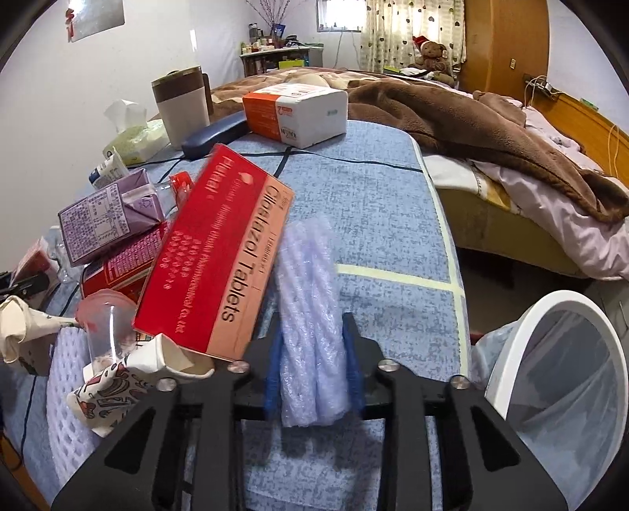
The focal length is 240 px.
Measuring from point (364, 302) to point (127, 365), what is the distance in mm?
126

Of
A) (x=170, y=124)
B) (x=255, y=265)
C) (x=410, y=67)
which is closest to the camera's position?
(x=255, y=265)

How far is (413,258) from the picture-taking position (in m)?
0.158

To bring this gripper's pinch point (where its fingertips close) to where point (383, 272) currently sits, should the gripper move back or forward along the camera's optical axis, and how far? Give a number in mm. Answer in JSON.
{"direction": "forward", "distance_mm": 22}

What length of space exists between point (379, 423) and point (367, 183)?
19.8 cm

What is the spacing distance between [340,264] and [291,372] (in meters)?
0.083

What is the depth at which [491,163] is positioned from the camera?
0.416 metres

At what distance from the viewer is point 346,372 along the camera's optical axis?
3.56 inches

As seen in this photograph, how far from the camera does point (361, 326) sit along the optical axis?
13.1cm

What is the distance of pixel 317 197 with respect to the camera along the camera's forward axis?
0.206 m

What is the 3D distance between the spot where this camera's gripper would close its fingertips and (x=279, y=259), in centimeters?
4.1

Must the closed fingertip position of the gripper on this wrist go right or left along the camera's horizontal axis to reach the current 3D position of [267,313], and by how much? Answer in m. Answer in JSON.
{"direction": "left", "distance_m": 0.024}

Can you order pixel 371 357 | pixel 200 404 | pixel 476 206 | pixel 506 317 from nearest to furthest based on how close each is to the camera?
pixel 200 404 < pixel 371 357 < pixel 476 206 < pixel 506 317

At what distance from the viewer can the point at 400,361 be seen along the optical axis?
4.47 inches

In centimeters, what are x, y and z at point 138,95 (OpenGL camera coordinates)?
(-104.3, 101.8, -93.8)

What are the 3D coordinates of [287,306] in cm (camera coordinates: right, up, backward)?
(-1.0, -2.1, -11.2)

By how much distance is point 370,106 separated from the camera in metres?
0.514

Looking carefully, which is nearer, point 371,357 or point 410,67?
point 371,357

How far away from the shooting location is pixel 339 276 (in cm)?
15.2

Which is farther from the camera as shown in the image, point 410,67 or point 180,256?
point 410,67

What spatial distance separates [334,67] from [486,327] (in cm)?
260.2

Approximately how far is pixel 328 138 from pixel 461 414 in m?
0.328

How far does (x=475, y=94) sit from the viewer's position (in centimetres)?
64.5

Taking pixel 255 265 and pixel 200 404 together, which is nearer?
pixel 200 404

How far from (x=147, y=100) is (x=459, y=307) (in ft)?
5.833

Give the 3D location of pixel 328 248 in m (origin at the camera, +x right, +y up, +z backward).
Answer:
(0.011, 0.007, -0.129)

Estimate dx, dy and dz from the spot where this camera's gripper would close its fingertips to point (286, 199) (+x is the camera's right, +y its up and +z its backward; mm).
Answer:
(-14, 73, -10)
